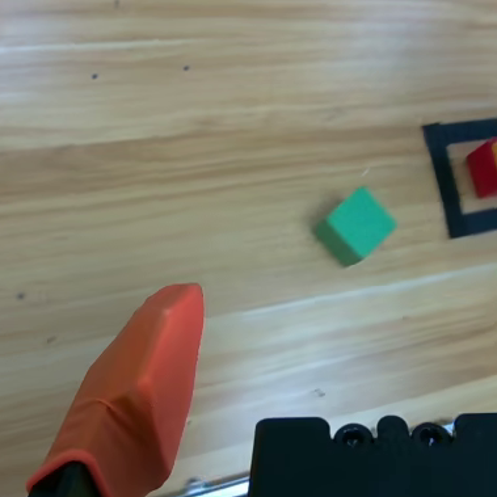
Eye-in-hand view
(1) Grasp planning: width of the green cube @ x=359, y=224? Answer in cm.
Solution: 5.2
